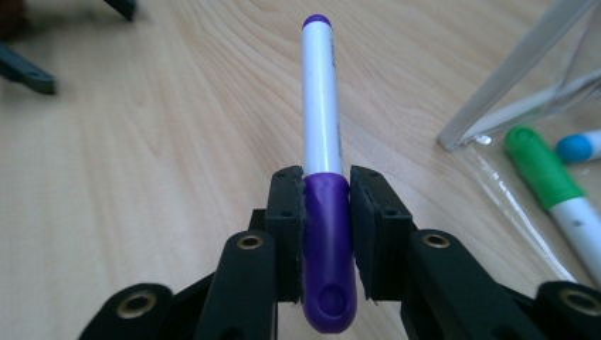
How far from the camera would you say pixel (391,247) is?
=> Around 2.9 inches.
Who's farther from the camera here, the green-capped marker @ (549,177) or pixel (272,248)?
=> The green-capped marker @ (549,177) is the farther one.
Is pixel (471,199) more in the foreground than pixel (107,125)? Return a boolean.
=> true
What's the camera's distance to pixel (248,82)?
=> About 8.7 inches.
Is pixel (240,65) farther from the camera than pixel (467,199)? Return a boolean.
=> true
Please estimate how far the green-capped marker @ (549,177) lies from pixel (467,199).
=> It's about 1.5 inches.
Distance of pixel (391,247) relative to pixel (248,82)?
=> My estimate is 7.0 inches.
